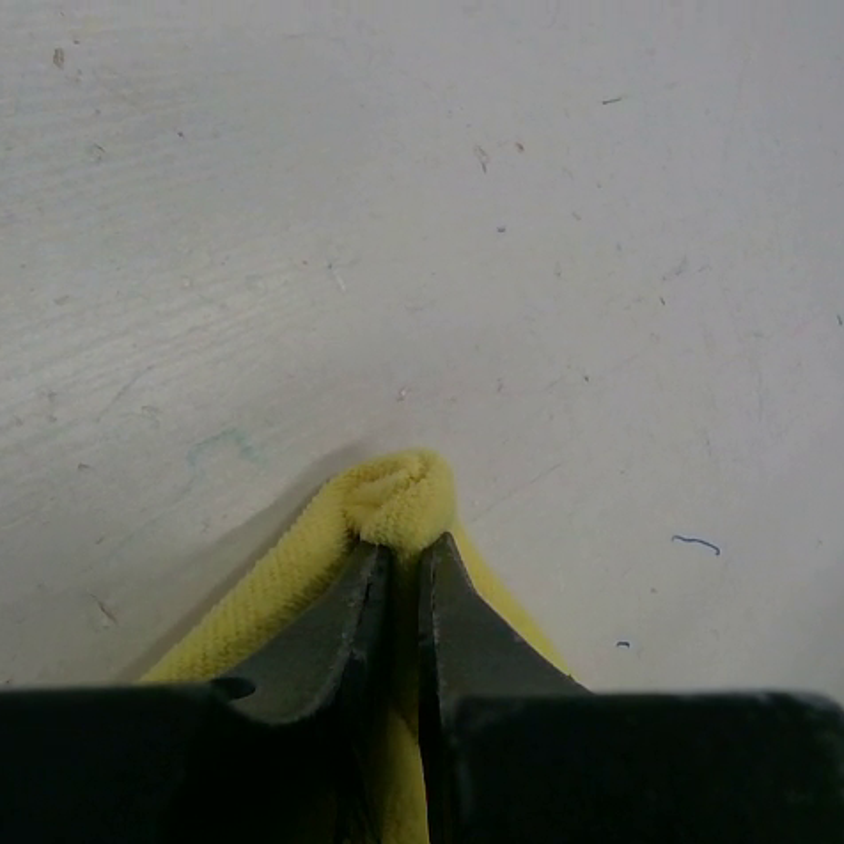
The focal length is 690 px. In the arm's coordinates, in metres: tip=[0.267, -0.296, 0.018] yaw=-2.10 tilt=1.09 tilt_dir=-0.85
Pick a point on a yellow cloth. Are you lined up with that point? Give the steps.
Yellow cloth: at (394, 500)
Where the gripper would land if lowered vertically: (387, 545)
Gap right in the picture ≈ -0.006 m
Gap up in the picture ≈ 0.009 m
Picture right, in the arm's axes = (cos(yaw), sin(yaw)) = (cos(-2.10), sin(-2.10)) = (-0.505, -0.863)
Picture up, in the arm's axes = (-sin(yaw), cos(yaw)) = (0.863, -0.505)
Move = gap right * picture right + gap up * picture up = -0.006 * (-0.505, -0.863) + 0.009 * (0.863, -0.505) = (0.011, 0.001) m
New position = tip + move = (0.267, -0.296) + (0.011, 0.001) = (0.278, -0.295) m
Length of the move = sqrt(0.011^2 + 0.001^2) = 0.011 m
Lined up (within 0.02 m)? 0.011 < 0.02, so yes
